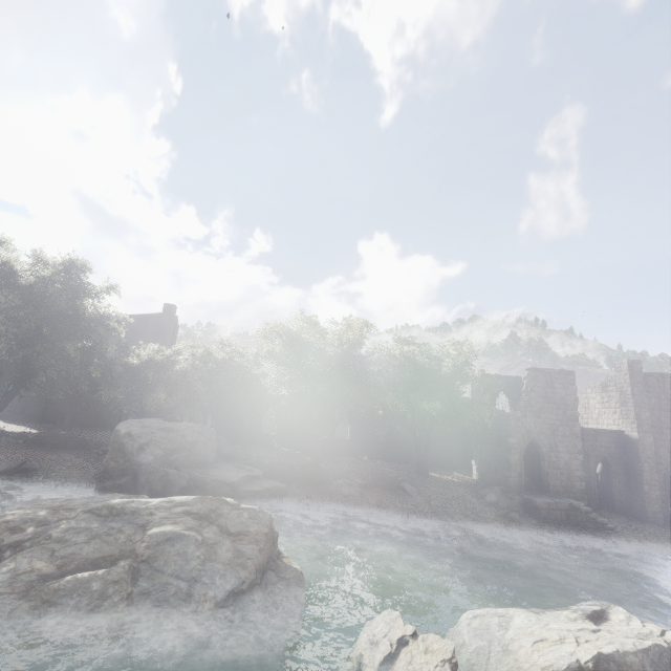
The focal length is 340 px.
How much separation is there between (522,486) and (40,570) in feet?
92.4

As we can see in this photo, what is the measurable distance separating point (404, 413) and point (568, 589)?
1541 centimetres

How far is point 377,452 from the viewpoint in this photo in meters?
38.4

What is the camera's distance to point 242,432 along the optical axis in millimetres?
37062

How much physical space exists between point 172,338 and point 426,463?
3277 cm

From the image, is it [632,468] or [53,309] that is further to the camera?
[632,468]

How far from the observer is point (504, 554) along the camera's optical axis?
1759cm

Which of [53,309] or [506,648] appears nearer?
[506,648]

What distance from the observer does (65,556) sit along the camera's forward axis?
27.7ft

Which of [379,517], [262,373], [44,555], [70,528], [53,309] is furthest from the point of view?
[262,373]

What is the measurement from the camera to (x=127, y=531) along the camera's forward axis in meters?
9.25

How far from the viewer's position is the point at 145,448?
1709 centimetres

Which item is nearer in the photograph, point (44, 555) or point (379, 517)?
point (44, 555)

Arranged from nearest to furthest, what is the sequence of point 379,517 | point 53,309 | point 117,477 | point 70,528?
point 70,528, point 117,477, point 379,517, point 53,309

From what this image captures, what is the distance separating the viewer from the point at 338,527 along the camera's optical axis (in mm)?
17766

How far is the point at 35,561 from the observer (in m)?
8.15

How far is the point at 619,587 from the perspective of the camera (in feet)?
51.3

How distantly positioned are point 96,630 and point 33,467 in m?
13.7

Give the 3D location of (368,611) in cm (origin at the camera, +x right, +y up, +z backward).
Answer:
(116, -971, -1179)

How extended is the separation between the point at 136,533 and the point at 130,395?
16.3m

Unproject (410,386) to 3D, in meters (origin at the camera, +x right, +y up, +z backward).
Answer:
(5.97, -4.05, -26.70)

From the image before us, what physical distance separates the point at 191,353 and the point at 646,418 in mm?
36702

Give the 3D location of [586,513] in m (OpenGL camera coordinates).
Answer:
(17.39, -12.31, -23.23)
